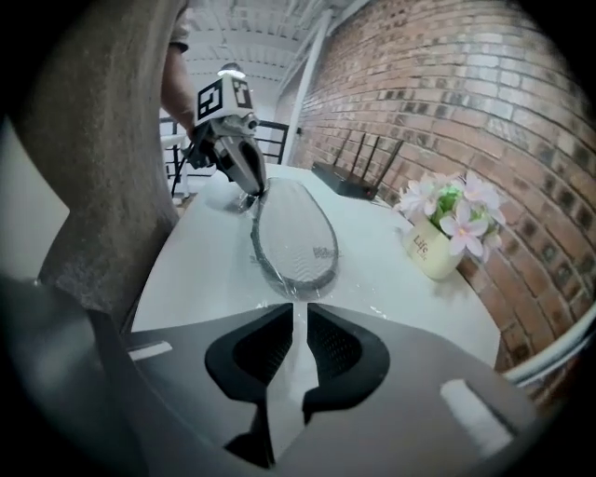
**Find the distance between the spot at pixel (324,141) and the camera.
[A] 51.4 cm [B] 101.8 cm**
[B] 101.8 cm

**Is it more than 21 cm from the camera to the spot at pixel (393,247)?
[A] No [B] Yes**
[B] Yes

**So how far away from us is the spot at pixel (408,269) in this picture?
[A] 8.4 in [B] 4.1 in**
[A] 8.4 in

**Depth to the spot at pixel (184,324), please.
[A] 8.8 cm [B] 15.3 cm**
[A] 8.8 cm

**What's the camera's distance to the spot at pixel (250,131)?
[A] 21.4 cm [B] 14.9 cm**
[A] 21.4 cm

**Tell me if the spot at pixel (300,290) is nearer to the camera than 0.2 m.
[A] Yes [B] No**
[A] Yes

